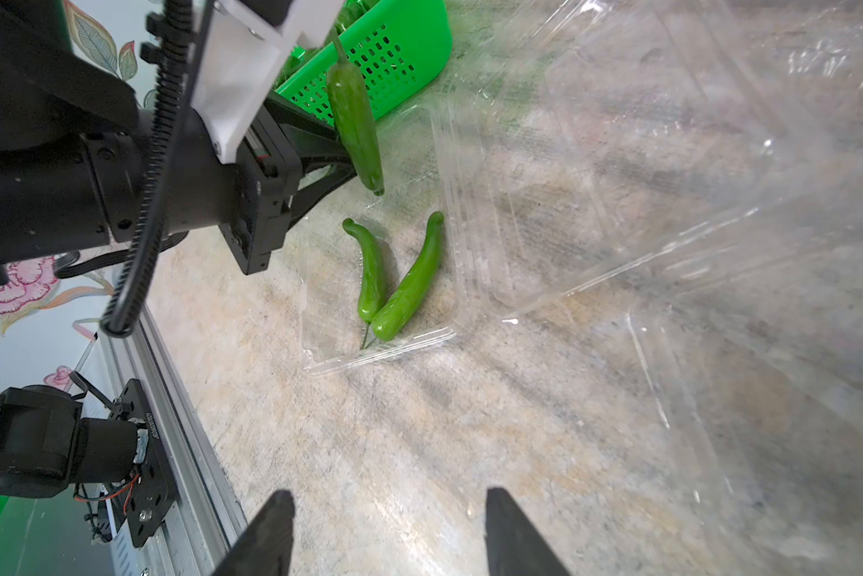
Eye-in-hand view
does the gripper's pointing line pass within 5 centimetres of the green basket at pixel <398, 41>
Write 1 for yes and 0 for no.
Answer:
0
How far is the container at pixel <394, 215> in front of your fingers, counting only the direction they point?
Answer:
around 26.8 centimetres
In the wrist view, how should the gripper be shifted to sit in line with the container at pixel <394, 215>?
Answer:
right 0.4 centimetres, up 0.2 centimetres
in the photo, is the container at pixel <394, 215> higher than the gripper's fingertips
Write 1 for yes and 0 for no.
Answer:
1
